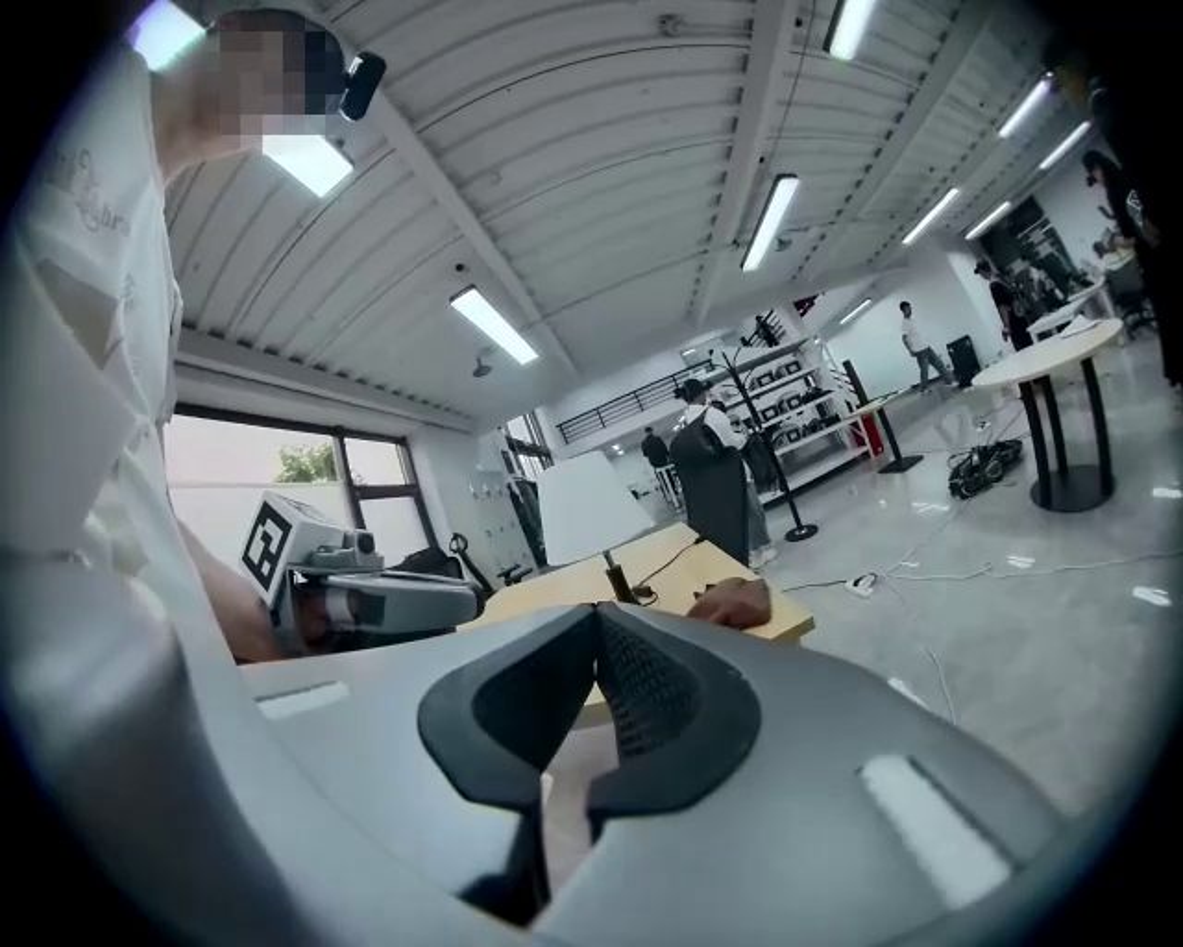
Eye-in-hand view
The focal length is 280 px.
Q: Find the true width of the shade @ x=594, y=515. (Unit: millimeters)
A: 163 millimeters
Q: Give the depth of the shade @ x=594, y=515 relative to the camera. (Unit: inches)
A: 18.1 inches
